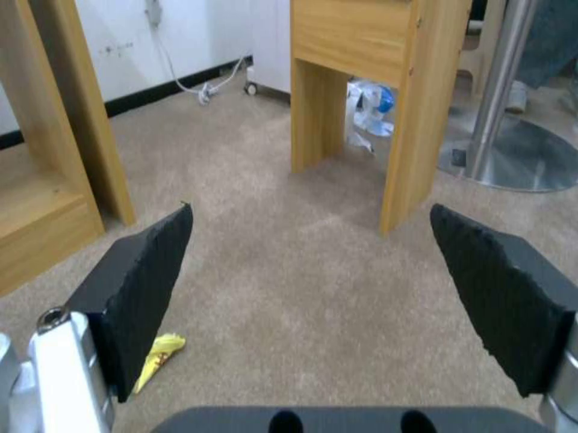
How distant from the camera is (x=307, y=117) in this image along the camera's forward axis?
913 mm

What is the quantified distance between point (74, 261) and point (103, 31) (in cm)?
90.4

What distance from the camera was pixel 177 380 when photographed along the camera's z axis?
49.7 centimetres

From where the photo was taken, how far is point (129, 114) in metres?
1.31

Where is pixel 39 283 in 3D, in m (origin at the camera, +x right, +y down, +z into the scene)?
(-0.545, 0.107, 0.626)

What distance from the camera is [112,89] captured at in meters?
1.29

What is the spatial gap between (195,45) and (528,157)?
154.9 centimetres

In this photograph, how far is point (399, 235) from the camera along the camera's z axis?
29.61 inches

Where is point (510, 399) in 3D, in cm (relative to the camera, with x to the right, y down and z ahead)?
(36.1, 22.5, 47.7)

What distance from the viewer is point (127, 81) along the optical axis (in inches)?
52.55

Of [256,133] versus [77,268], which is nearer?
[77,268]

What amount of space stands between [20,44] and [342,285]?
29.55 inches

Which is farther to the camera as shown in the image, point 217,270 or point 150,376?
point 217,270

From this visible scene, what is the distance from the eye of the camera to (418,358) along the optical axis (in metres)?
0.53

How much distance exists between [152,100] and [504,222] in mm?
1493

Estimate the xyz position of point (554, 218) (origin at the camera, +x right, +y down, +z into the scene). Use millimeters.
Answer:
(717, 0, 788)

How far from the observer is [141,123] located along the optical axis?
1.24 metres

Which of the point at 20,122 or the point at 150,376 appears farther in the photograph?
the point at 20,122

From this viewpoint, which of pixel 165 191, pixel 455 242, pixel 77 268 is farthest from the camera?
pixel 165 191

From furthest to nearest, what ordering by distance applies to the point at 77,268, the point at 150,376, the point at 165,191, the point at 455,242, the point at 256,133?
1. the point at 256,133
2. the point at 165,191
3. the point at 77,268
4. the point at 150,376
5. the point at 455,242

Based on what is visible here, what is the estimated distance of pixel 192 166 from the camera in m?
0.99

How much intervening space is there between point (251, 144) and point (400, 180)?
589 millimetres

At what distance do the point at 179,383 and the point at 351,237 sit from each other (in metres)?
0.46
